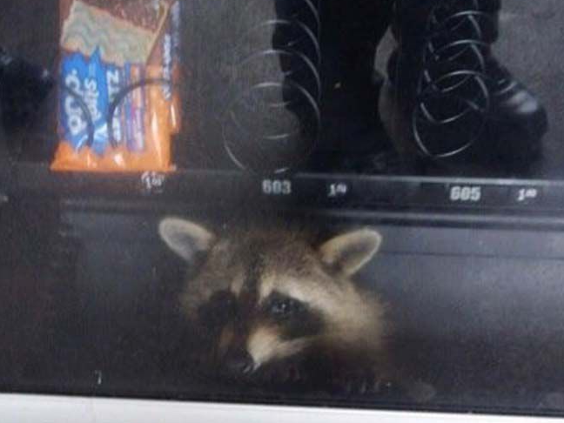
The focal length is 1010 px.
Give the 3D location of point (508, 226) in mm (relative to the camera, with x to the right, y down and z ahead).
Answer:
(150, 10, 674)

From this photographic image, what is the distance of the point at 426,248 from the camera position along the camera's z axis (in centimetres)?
69

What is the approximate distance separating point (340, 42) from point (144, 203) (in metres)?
0.17

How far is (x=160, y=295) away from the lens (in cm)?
71

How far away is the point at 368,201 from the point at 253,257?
3.5 inches

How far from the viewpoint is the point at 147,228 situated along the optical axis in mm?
689

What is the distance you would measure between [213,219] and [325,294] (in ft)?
0.32

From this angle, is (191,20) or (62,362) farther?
(62,362)

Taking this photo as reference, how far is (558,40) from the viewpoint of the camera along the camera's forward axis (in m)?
0.60

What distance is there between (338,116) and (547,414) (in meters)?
0.26

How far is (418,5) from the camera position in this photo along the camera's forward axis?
0.61 metres

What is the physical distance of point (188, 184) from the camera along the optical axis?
665 mm

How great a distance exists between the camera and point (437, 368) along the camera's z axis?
2.37 feet

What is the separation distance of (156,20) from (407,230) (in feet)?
0.71

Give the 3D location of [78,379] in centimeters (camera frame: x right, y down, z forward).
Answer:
(-15, 12, 73)

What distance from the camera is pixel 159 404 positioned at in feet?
2.39

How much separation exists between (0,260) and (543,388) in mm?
391

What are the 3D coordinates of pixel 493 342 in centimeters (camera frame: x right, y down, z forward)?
(15, 9, 72)

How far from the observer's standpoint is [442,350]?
72cm

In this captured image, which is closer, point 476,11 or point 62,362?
point 476,11
